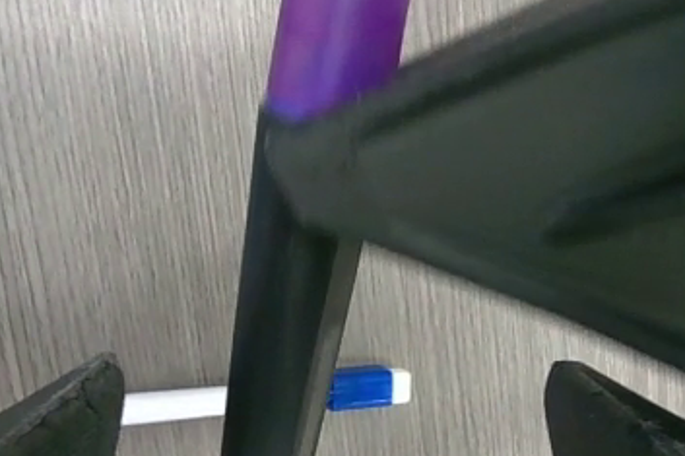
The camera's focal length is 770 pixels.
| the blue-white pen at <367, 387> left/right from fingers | 0.7 centimetres right |
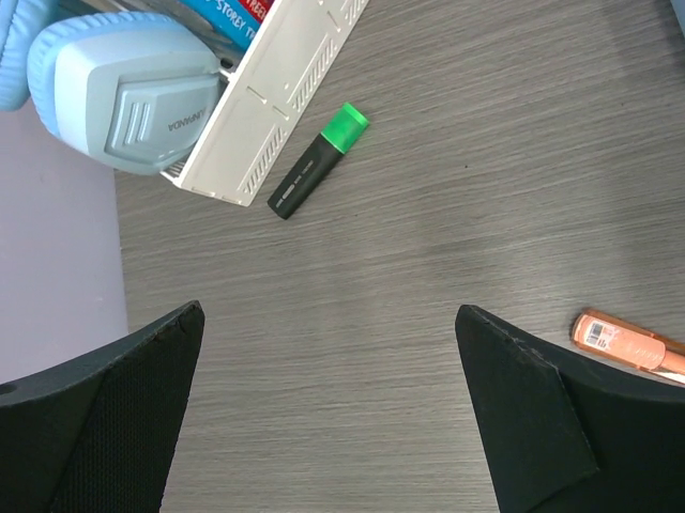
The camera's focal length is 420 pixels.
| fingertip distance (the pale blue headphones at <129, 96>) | 17.1 centimetres |
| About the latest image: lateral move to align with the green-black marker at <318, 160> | 1.5 centimetres left |
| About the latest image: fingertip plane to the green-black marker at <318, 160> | 19.2 centimetres |
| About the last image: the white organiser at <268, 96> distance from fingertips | 21.8 centimetres |
